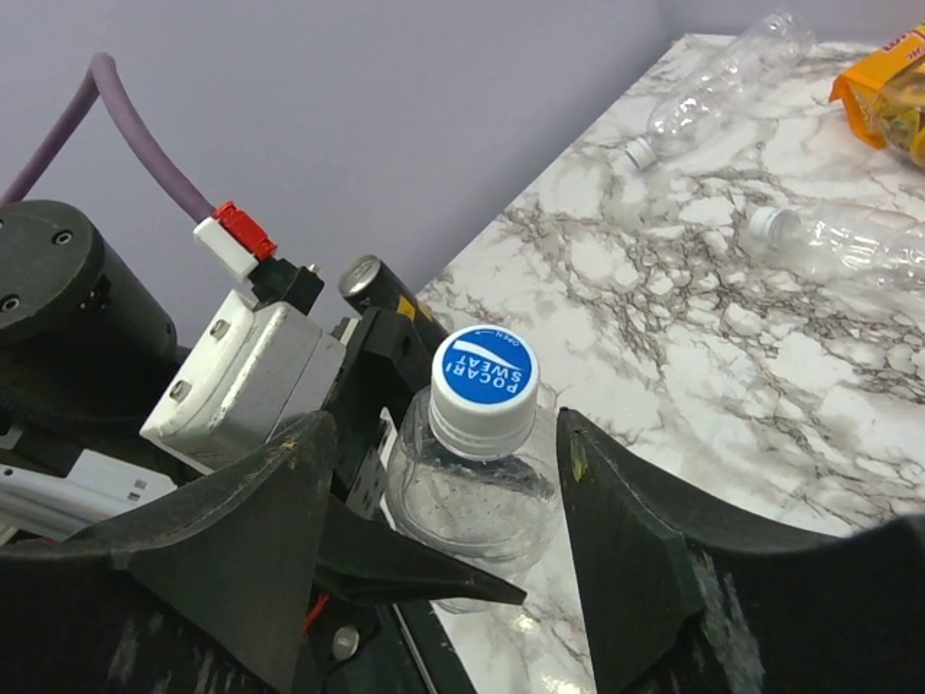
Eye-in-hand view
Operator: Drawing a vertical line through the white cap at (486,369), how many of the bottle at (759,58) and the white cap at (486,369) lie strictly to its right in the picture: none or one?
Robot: One.
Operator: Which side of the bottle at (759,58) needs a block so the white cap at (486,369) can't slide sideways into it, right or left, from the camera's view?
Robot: Left.
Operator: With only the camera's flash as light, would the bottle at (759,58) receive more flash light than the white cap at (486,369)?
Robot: No.
